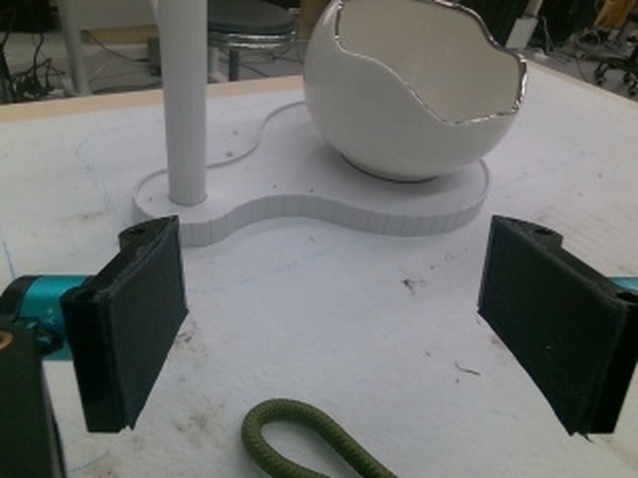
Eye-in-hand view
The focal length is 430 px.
So how far away from us is the spot at pixel (399, 172) in this picture, in m? The photo places the spot at pixel (399, 172) at a depth of 0.264 m.
Measure the straight-line distance from the spot at pixel (62, 24) to the spot at pixel (361, 441). Give it in m. The spot at pixel (62, 24) and the spot at pixel (361, 441) are 1.764 m apart.
Judging by depth only, is the spot at pixel (44, 238) nearer to the viewer than the spot at pixel (361, 441)? no
Can you tell how far the spot at pixel (182, 62) is from the camera, in m? Relative to the camera, the spot at pixel (182, 62) sits at a depth of 0.188 m.
Estimate how far the spot at pixel (44, 238) lies from the spot at pixel (182, 62) in the physical scene. Give it in m. The distance from the spot at pixel (182, 62) to the spot at pixel (44, 238) is 0.112 m.
Give the 3D distance separating the spot at pixel (565, 269) and the spot at pixel (10, 257). Give it in m. The segment joining the spot at pixel (565, 269) and the spot at pixel (10, 257) has a length of 0.222 m.
